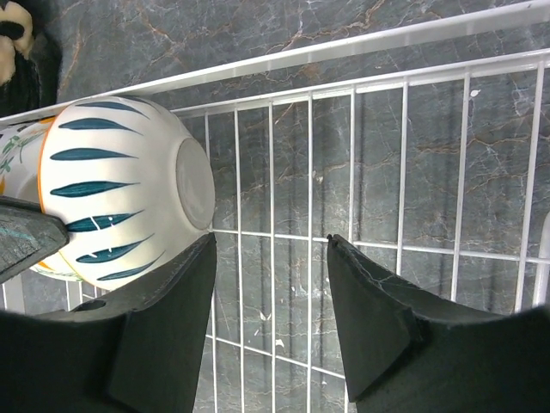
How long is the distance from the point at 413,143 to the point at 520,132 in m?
0.054

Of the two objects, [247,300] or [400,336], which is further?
[247,300]

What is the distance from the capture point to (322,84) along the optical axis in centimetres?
23.4

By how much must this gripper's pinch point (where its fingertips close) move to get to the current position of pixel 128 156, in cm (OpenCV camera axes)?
(-6.5, -4.0, 0.3)

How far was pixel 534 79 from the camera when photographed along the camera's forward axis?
0.174 meters

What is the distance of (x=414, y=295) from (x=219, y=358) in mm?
281

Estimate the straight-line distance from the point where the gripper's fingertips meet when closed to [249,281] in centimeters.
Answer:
14.8

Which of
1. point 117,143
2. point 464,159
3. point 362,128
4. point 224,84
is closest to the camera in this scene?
point 117,143

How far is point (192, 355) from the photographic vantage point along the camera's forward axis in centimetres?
10.4

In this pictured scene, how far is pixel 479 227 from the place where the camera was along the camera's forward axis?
195mm

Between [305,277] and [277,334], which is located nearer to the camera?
[305,277]

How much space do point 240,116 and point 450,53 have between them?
0.154 m

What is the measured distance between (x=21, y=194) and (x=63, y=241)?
1.34 inches

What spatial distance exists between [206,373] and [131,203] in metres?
0.244

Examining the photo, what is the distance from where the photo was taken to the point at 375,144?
0.220 m

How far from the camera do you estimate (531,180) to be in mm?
177

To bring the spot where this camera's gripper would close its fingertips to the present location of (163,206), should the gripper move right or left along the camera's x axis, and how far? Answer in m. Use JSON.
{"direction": "left", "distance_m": 0.052}

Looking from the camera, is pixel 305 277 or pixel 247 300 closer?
pixel 305 277

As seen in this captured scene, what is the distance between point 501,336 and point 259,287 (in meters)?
0.252

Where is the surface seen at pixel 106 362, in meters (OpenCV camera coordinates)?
(-0.028, 0.026, 0.056)

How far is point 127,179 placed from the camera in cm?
15.1

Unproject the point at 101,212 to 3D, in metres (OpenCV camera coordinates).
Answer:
(-0.076, 0.002, 0.147)

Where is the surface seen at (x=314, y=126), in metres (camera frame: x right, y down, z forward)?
(0.029, -0.058, 0.241)

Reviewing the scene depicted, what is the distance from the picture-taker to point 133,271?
160 mm

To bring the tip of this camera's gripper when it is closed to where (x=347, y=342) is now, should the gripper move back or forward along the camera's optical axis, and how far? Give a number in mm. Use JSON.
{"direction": "back", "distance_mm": 41}

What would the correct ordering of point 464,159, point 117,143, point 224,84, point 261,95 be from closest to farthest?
point 117,143
point 464,159
point 261,95
point 224,84

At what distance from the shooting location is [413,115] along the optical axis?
0.677ft
